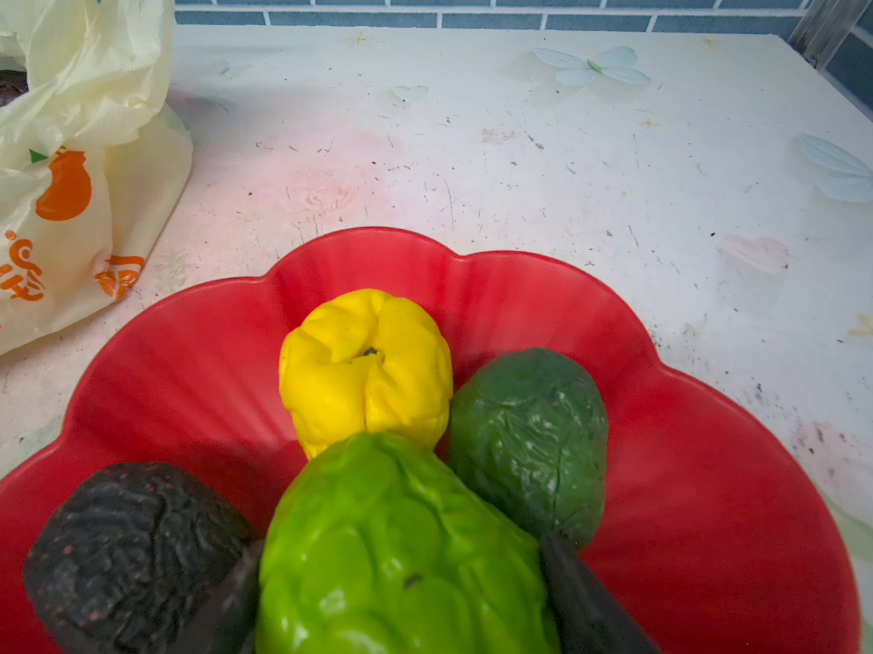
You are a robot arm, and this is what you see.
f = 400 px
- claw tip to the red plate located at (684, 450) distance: 11 cm
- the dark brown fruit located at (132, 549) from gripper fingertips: 8 cm
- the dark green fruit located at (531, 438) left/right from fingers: right: 4 cm
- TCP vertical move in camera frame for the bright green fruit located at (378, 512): up
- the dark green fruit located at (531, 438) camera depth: 12 cm
